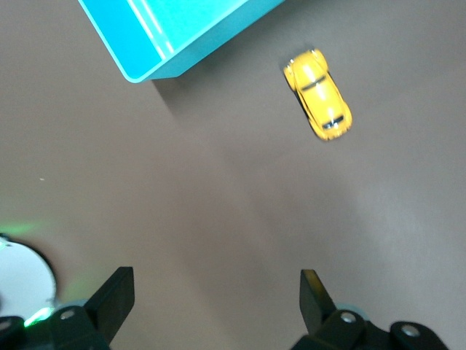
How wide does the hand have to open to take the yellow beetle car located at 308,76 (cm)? ~4 centimetres
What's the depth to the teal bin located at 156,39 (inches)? ~15 inches
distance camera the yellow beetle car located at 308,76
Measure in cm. ~31 centimetres
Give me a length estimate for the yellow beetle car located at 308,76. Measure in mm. ~105 millimetres
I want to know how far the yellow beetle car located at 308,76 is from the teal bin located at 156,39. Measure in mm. ~205 millimetres
